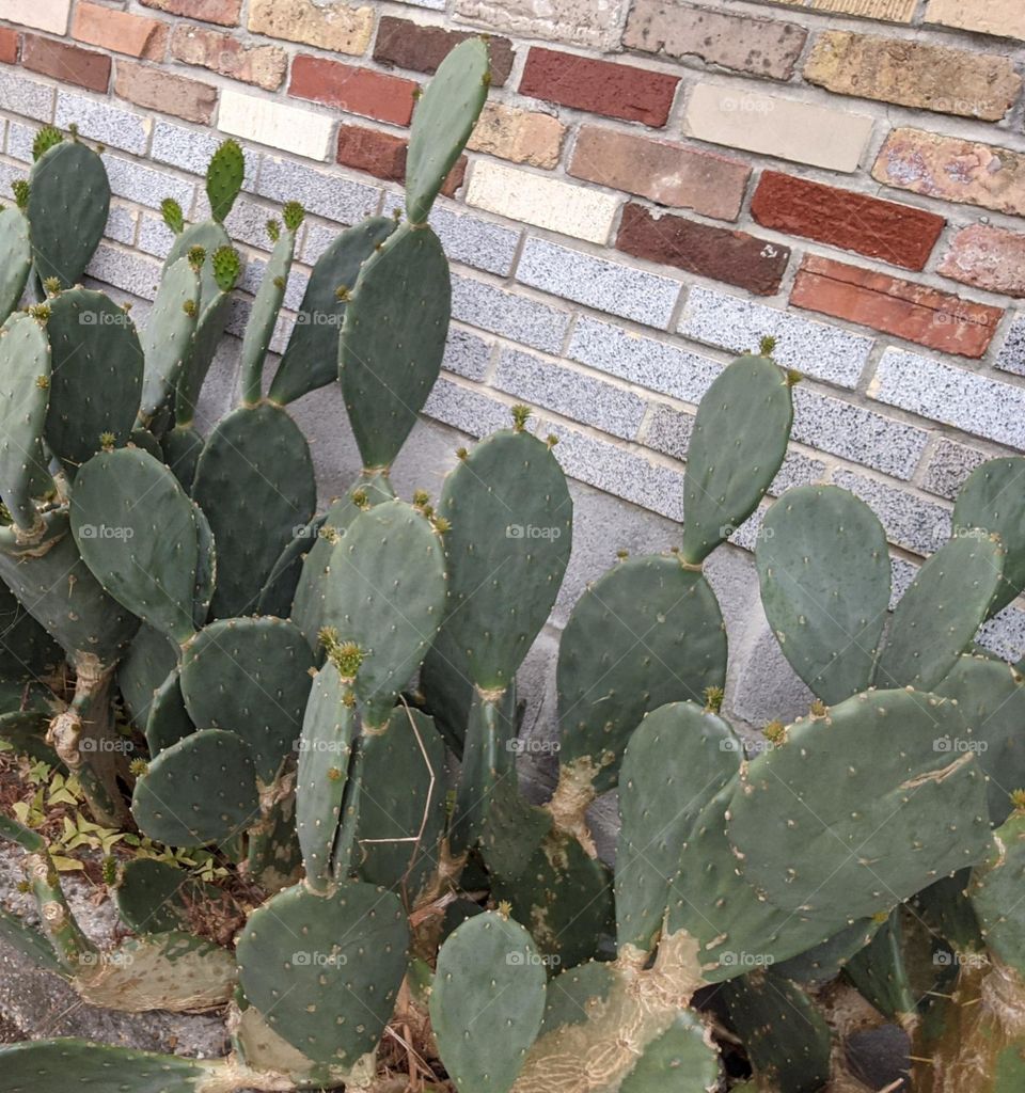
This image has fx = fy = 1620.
What's the camera's distance to the tan brick at 914,75 in meters? Approximately 1.50 meters.
How far apart are the speckled gray brick at 788,333 and the dark red brick at 847,219 in real space, point to point in meters? Approximately 0.12 meters.
If you stretched a string from the cream colored brick at 777,127 straight to the red brick at 895,307, how long would it be in meters? Approximately 0.21 meters.
Pick the nearer of the green cactus pad at 858,809 and the red brick at 895,307. The green cactus pad.
Less than 1.2 meters between the lens and the dark red brick at 847,219? No.
Is distance camera to the cream colored brick at 777,127 smaller than 1.2 meters? No.
Can you tell how far the speckled gray brick at 788,333 is from the camera in meters? Approximately 1.59 meters.
